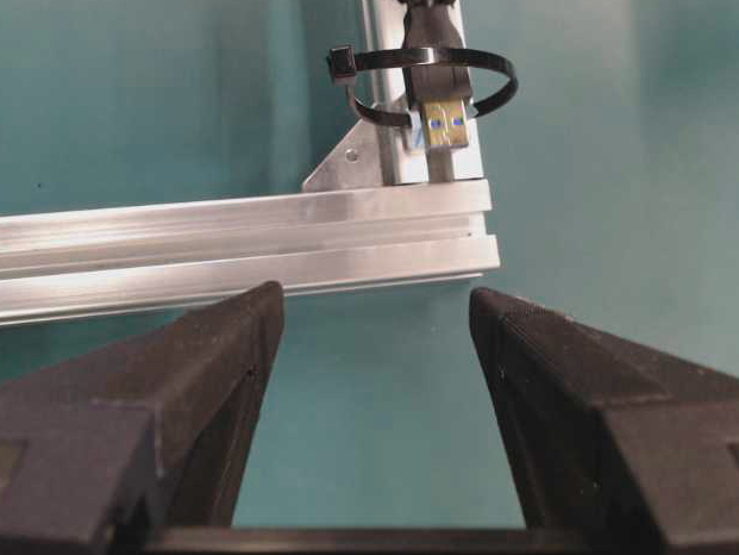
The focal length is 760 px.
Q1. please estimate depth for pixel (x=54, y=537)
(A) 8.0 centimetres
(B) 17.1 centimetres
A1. A

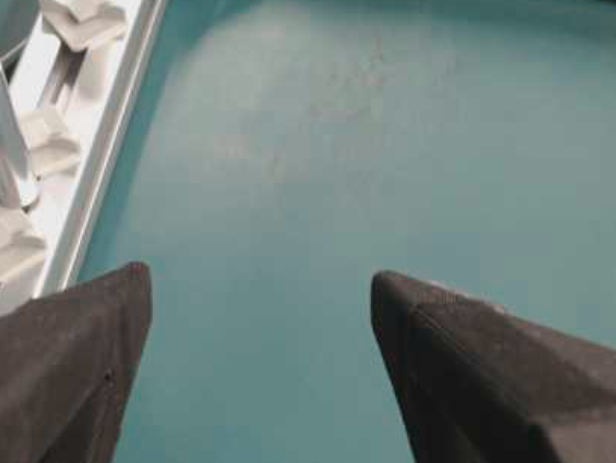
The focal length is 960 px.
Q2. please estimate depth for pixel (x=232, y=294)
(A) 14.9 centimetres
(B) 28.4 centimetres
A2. B

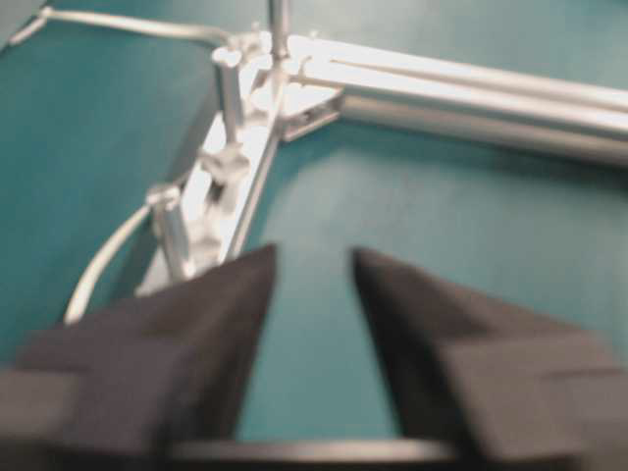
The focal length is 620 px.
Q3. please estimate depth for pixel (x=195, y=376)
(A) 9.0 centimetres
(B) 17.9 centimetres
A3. A

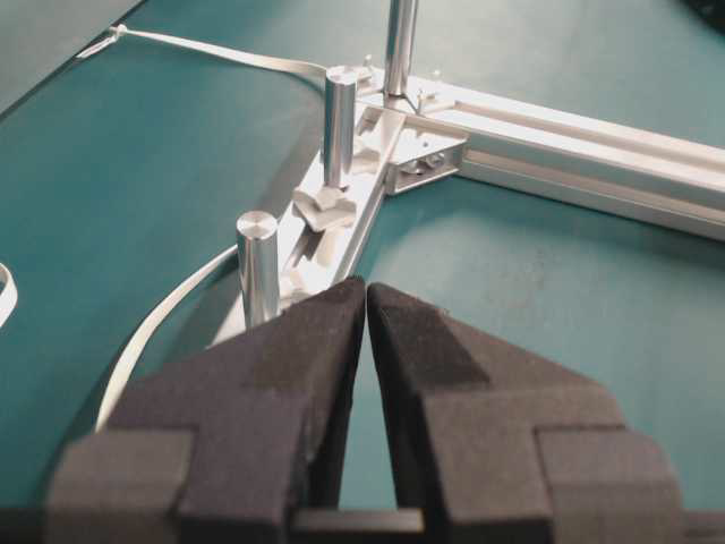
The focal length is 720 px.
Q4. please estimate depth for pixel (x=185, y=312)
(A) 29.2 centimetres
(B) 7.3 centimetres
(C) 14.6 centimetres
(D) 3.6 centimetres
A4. A

